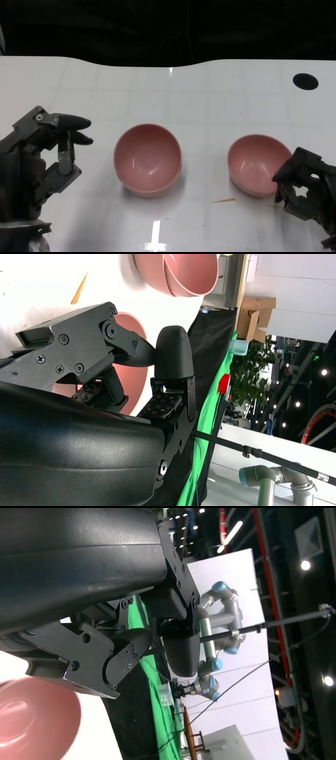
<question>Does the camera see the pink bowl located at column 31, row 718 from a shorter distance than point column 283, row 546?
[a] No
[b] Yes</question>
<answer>b</answer>
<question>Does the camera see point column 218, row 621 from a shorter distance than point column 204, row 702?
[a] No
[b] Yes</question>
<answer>b</answer>
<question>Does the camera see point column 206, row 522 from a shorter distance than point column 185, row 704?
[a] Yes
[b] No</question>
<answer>b</answer>
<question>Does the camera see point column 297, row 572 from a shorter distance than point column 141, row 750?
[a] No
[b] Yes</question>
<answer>a</answer>
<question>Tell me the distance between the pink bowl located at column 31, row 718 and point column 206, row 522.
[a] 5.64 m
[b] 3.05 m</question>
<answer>a</answer>
